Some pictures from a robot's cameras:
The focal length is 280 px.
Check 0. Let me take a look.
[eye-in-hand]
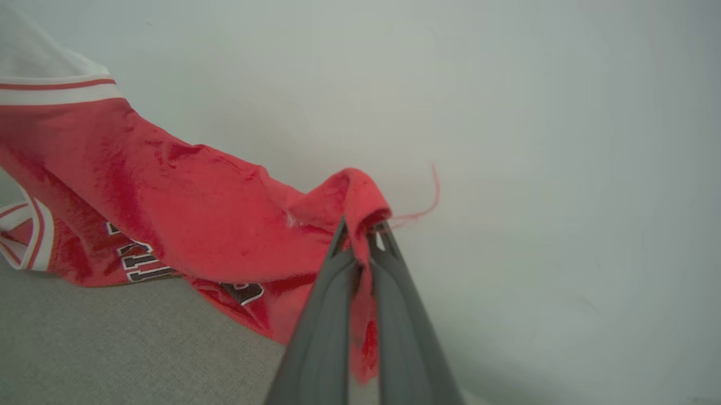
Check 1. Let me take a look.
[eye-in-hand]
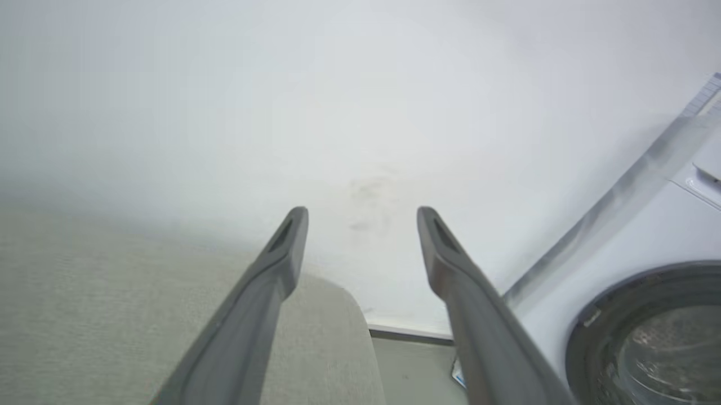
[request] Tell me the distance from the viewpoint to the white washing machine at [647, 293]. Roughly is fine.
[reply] 54 cm.
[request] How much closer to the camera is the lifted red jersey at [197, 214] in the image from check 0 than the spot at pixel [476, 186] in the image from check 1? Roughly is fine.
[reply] 36 cm.
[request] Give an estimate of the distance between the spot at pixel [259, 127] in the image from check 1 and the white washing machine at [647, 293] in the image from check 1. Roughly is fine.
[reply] 83 cm.
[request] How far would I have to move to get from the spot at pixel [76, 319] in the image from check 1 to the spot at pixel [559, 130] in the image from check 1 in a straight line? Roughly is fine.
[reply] 75 cm.
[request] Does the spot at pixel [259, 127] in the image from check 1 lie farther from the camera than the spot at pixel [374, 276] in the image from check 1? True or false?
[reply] False.
